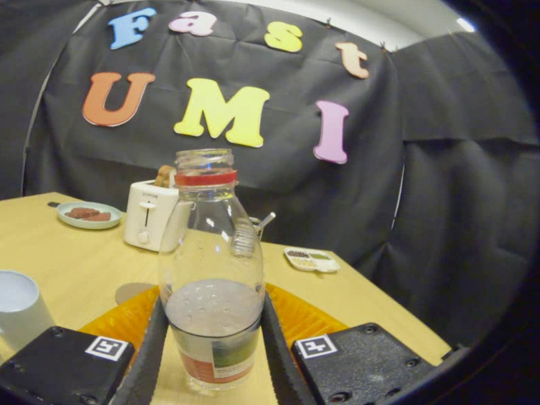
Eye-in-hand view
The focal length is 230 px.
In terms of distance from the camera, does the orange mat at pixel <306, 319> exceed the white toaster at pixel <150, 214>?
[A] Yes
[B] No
B

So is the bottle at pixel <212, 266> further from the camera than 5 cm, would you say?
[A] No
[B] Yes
B

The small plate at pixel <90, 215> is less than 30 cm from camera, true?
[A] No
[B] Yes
A

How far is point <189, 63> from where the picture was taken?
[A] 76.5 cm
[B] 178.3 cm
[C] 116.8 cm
A

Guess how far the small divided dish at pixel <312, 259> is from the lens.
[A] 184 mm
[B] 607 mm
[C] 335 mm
B

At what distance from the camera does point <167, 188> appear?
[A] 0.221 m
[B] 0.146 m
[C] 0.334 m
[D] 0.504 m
D

